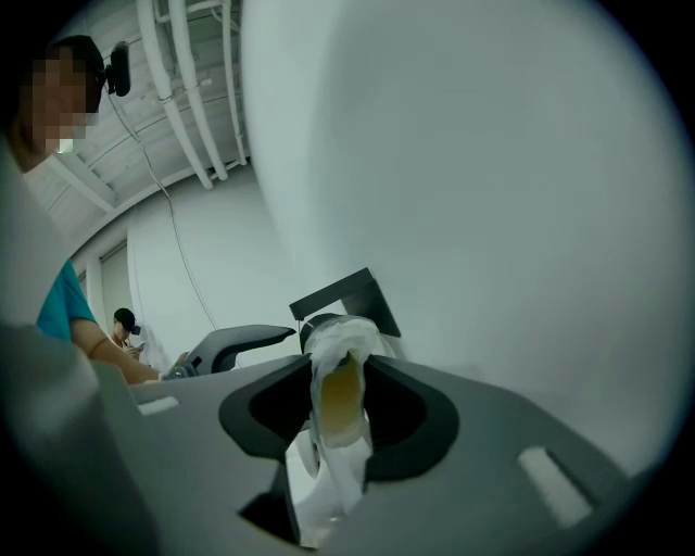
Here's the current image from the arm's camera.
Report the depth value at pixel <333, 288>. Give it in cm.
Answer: About 18.1 centimetres from the camera.
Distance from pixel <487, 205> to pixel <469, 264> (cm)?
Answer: Around 3.7 centimetres.
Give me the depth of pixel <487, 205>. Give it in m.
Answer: Around 0.067 metres.
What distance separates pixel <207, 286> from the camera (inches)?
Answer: It's about 42.1 inches away.
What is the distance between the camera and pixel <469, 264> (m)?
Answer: Pixel <469, 264> sits about 0.089 metres away.
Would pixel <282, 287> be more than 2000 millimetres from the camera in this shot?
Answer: no
